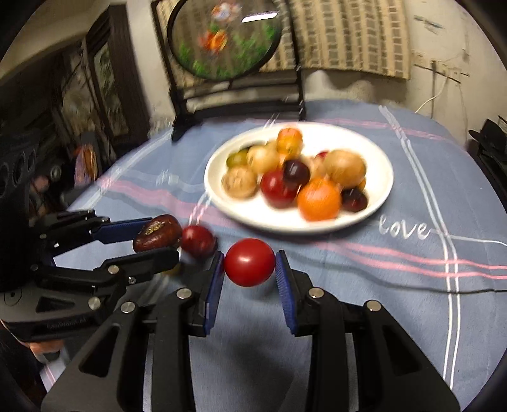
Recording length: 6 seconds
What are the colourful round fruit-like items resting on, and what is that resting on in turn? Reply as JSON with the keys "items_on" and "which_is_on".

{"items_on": "white plate", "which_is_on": "blue-grey tablecloth"}

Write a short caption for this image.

Robot gripper at a red fruit

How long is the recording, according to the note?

The recording is 6 seconds long.

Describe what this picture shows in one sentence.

Black gripper jaws with blue tips are around a small round red item above a table with a blue-grey patterned cloth, where a white plate of assorted fruit-like items sits near a round decoration on a black stand.

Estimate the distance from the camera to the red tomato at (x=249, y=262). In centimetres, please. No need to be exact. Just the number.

11

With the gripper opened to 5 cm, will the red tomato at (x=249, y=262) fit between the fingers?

Yes

